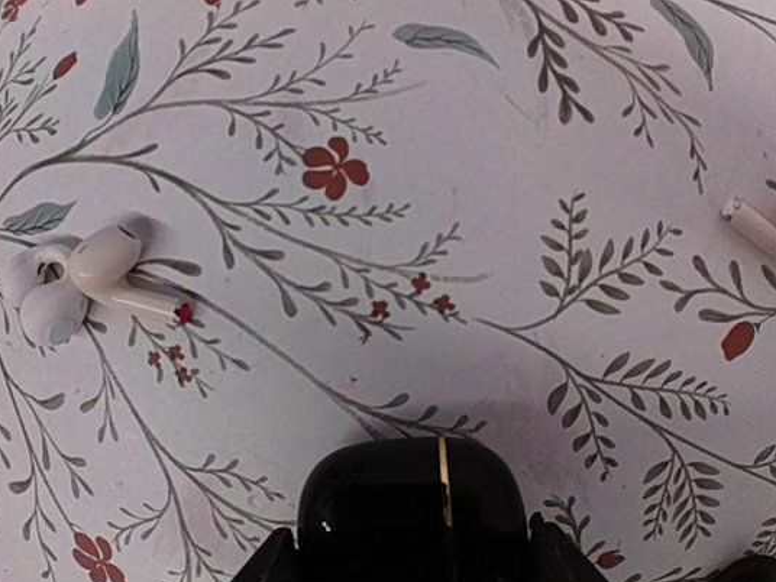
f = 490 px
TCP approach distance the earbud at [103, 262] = 0.03 meters
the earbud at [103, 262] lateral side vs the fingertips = left
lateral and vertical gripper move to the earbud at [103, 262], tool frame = 0.07 meters left, then 0.05 meters up
